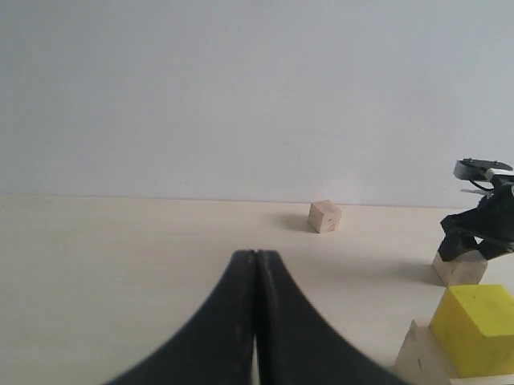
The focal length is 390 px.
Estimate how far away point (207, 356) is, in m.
0.065
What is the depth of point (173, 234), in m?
0.642
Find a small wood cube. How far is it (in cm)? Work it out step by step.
Pixel: (324, 212)
Opposite edges: (307, 219), (340, 213)
Apparent size = sqrt((340 - 307)^2 + (219 - 213)^2) = 34 px
True size: about 6.0 cm
Depth = focal length * true size / apparent size = 390 * 6.0 / 34 = 68.8 cm
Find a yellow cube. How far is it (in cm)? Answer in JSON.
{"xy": [471, 325], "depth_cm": 35.5}
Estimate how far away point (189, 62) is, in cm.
61.1
